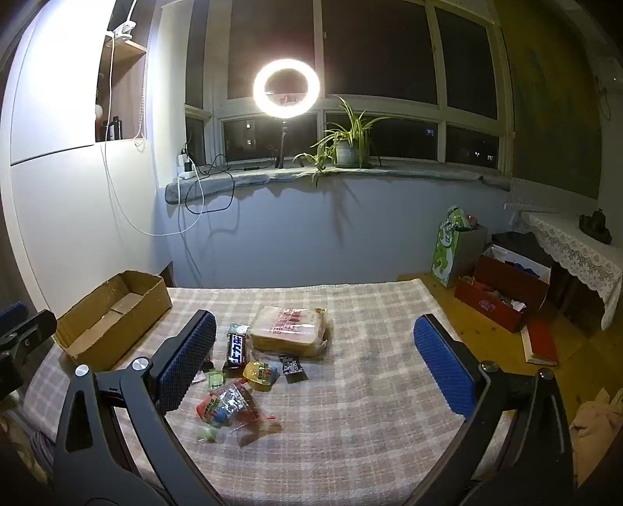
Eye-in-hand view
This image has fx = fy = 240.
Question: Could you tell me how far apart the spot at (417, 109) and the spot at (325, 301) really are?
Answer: 156.7 centimeters

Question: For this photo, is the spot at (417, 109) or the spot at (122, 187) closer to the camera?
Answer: the spot at (122, 187)

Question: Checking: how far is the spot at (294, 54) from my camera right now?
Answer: 120.4 centimeters

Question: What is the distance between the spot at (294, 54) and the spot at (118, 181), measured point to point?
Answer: 133.7 centimeters

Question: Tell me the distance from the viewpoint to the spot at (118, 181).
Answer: 55.1 centimeters

